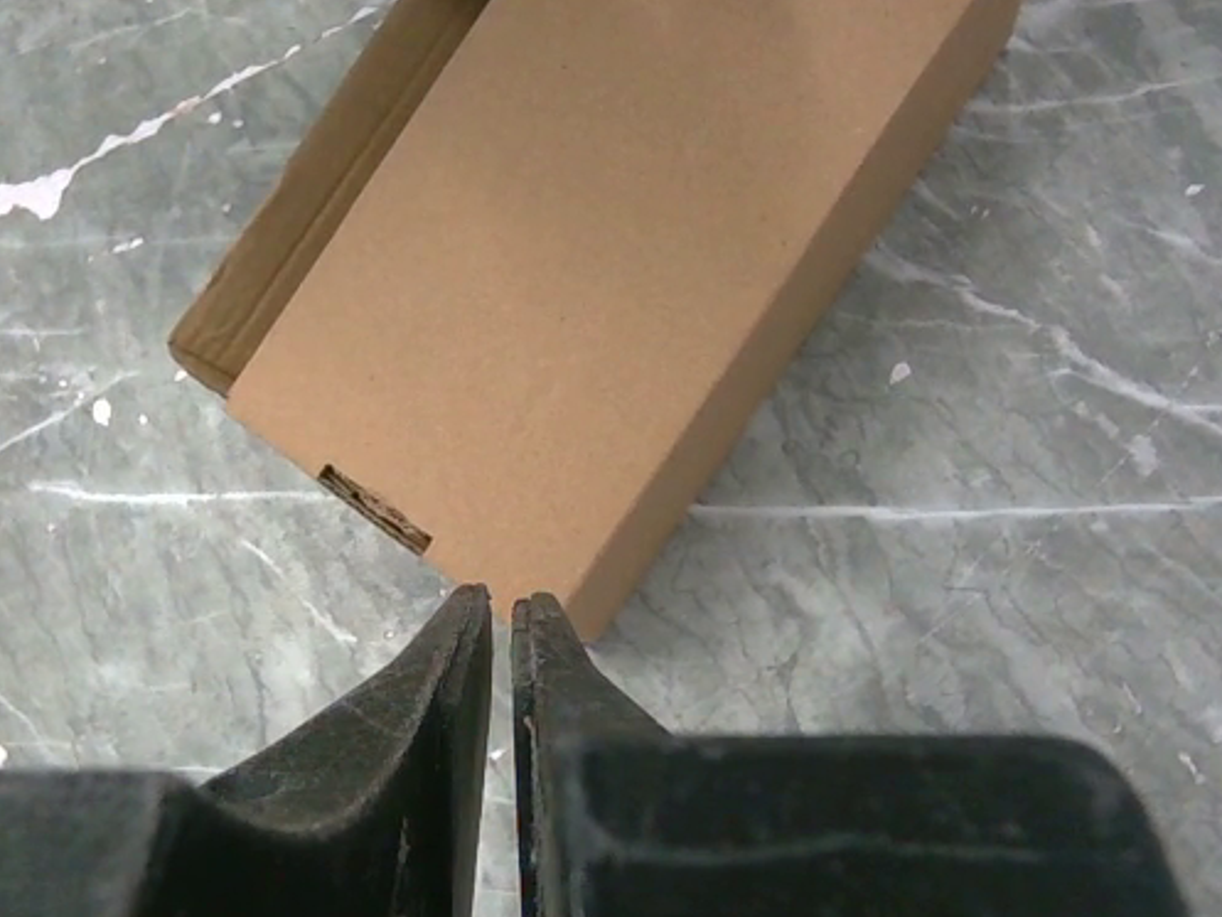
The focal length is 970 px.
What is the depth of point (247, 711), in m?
0.262
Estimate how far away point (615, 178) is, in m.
0.198
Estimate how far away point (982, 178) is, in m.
0.230
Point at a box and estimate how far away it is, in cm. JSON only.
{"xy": [579, 205], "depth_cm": 19.9}
